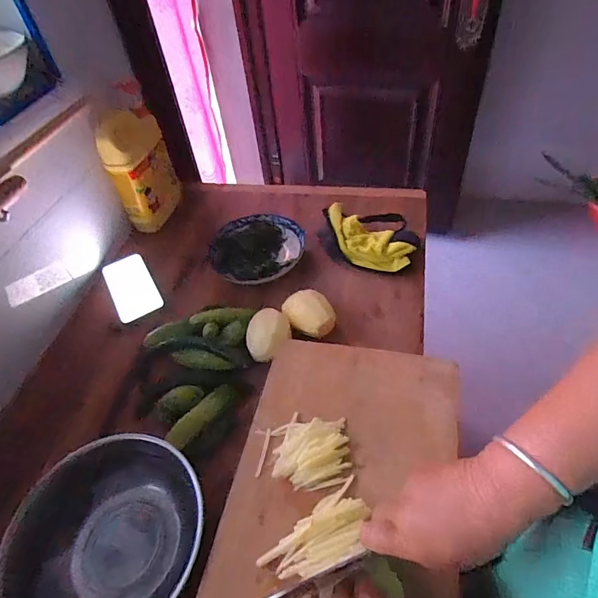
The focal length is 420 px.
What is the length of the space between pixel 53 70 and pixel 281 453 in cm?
67.4

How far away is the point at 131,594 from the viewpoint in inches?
17.34

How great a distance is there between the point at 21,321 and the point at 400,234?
2.253 ft

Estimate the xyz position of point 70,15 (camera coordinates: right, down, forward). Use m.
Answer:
(-0.396, -0.492, 0.724)

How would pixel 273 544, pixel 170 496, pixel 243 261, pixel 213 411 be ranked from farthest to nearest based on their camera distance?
pixel 243 261, pixel 213 411, pixel 170 496, pixel 273 544

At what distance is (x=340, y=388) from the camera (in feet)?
1.715

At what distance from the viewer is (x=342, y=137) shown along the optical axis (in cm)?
166.7

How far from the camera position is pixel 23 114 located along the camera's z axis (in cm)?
62.5

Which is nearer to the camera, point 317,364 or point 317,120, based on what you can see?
point 317,364

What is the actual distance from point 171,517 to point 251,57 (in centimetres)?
155.1

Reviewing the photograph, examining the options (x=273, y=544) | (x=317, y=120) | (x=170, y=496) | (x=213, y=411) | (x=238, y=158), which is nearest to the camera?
(x=273, y=544)

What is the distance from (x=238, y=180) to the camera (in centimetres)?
193.2

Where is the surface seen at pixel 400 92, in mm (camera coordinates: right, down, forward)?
(327, -667, 1347)

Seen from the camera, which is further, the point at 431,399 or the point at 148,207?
the point at 148,207

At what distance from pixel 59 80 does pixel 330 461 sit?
2.324ft

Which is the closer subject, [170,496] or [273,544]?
[273,544]

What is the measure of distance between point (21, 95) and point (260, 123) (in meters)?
1.279

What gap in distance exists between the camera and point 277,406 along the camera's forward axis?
510 millimetres

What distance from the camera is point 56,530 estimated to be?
0.462 meters

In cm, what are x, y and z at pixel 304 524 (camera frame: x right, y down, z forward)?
(0.6, 21.9, 40.6)

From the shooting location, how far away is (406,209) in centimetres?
86.0

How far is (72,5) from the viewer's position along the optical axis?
28.10 inches

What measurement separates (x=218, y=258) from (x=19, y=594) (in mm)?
513
